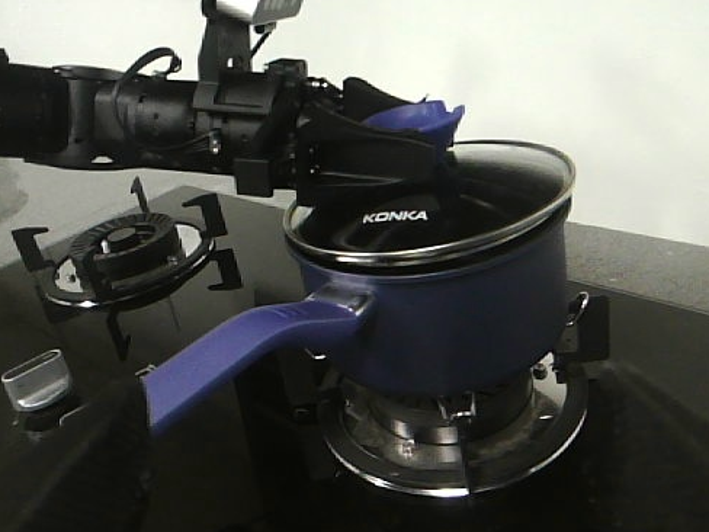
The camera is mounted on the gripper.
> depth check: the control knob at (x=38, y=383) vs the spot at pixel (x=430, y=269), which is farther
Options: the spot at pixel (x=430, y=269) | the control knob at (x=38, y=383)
the control knob at (x=38, y=383)
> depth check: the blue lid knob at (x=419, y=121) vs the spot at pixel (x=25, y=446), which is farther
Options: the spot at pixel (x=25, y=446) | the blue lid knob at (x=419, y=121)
the spot at pixel (x=25, y=446)
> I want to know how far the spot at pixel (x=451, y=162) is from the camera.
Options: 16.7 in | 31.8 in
16.7 in
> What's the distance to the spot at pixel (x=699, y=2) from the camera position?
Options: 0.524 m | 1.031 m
0.524 m
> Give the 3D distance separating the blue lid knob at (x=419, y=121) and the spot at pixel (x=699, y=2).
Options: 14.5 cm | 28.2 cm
28.2 cm
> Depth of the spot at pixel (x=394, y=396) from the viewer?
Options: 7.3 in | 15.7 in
15.7 in
